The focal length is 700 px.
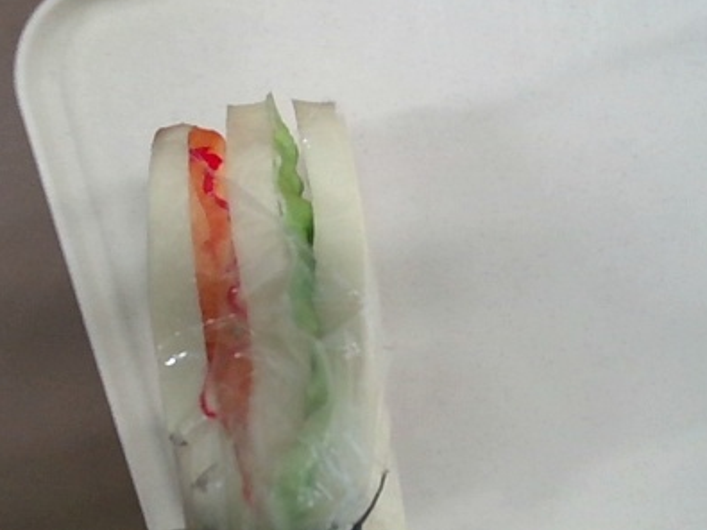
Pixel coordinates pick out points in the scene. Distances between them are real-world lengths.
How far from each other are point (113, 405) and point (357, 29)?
0.163m

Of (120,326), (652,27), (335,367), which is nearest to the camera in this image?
(335,367)

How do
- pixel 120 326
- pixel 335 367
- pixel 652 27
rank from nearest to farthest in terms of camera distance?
pixel 335 367 → pixel 652 27 → pixel 120 326

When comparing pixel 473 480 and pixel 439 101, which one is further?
pixel 473 480

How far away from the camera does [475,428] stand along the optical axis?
0.266 meters

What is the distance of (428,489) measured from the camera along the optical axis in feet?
0.891

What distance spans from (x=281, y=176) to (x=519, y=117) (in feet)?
0.403

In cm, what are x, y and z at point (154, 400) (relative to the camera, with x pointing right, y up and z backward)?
(-7.7, -5.3, -26.8)

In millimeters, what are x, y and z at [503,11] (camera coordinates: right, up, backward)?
(50, 85, -235)

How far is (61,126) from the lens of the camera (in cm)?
24.3

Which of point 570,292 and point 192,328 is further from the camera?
point 570,292

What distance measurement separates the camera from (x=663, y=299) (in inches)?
10.03

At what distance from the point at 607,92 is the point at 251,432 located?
18.3cm

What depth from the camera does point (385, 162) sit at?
0.246 meters

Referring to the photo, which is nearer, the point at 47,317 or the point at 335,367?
the point at 335,367

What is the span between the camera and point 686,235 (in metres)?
0.250

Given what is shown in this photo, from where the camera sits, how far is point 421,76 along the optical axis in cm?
24.0

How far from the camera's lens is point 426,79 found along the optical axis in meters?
0.240

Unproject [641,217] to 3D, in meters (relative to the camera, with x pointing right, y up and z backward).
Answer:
(0.103, 0.017, -0.249)

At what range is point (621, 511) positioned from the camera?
0.894ft

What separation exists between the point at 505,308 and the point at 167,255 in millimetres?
151

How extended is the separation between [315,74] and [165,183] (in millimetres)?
106

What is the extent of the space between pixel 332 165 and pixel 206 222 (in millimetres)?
30
